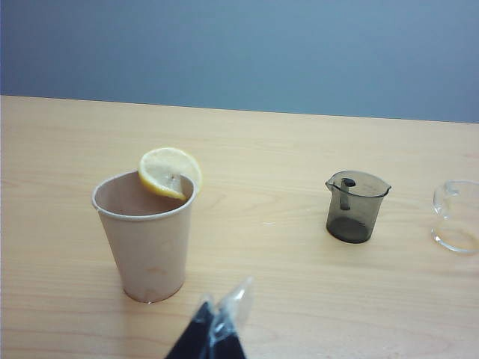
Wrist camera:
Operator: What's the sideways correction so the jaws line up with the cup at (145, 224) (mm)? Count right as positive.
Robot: -61
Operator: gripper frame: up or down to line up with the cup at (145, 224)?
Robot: down
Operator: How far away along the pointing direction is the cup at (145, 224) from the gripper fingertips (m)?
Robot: 0.125
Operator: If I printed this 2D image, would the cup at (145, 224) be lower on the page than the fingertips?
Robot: no
